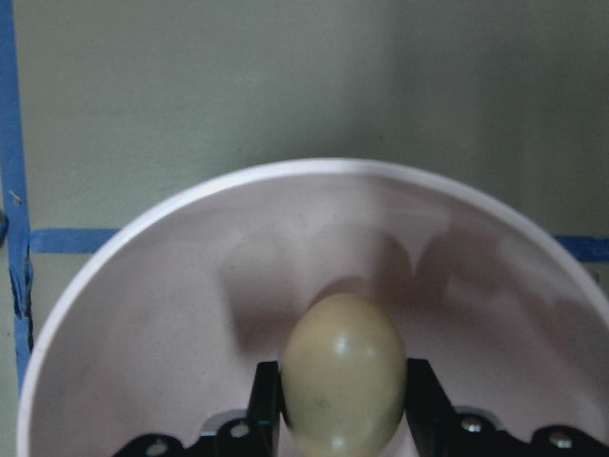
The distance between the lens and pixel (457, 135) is 16.0 cm.
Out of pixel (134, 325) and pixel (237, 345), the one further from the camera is pixel (237, 345).
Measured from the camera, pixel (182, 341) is 15.5 cm away.
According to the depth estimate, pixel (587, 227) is 16.3 cm from the camera.
